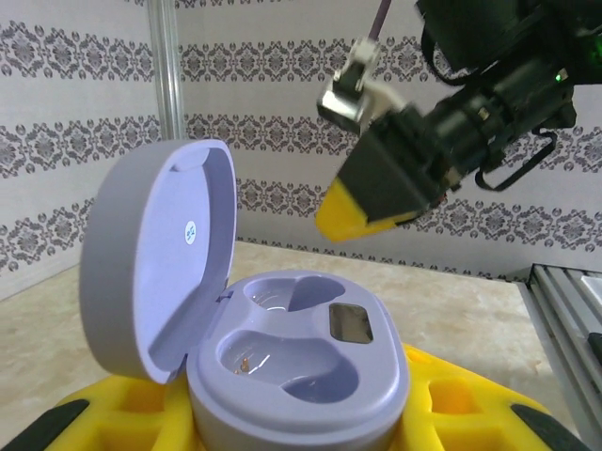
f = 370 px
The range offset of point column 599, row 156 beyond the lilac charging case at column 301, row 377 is 500 mm.
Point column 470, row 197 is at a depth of 650 mm.
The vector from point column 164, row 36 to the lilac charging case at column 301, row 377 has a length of 813 mm.
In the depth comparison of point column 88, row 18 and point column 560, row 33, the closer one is point column 560, row 33.
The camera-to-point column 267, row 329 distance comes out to 74 mm.
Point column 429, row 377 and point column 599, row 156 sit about 682 mm from each other.
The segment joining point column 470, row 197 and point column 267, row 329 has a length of 661 mm.
